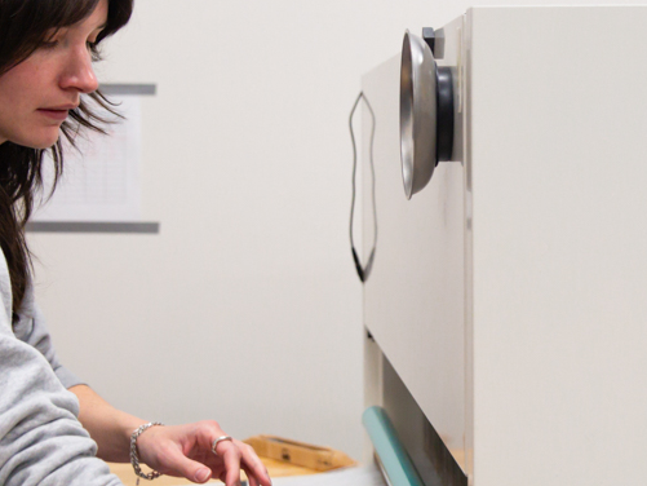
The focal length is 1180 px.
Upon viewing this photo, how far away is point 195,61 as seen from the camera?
246cm

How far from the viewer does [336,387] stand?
2.46 metres

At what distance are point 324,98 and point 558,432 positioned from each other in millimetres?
1723

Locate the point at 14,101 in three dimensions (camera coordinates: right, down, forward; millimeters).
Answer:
(-231, -105, 983)

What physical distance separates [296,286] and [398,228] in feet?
3.76

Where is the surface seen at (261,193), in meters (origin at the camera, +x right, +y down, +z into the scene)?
(-0.12, -0.10, 2.46)

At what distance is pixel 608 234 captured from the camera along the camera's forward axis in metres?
0.77

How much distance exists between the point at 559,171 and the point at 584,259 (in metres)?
0.06

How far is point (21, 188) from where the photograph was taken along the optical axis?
1205mm

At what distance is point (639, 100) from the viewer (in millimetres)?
762

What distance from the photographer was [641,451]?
30.1 inches

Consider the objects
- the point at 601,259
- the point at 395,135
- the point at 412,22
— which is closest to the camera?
the point at 601,259

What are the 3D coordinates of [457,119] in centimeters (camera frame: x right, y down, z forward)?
(10, -9, 86)

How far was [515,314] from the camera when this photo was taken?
78cm

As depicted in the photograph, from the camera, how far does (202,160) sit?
247cm

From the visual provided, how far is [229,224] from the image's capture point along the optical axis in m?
2.47

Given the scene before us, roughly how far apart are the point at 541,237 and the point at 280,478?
3.49 ft

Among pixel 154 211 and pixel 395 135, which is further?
pixel 154 211

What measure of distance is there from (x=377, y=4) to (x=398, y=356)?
47.2 inches

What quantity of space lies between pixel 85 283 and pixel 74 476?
67.5 inches

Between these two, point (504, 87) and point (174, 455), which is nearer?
point (504, 87)

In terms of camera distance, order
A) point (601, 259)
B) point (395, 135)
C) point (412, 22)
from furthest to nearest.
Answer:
point (412, 22) → point (395, 135) → point (601, 259)

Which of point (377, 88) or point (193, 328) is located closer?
point (377, 88)
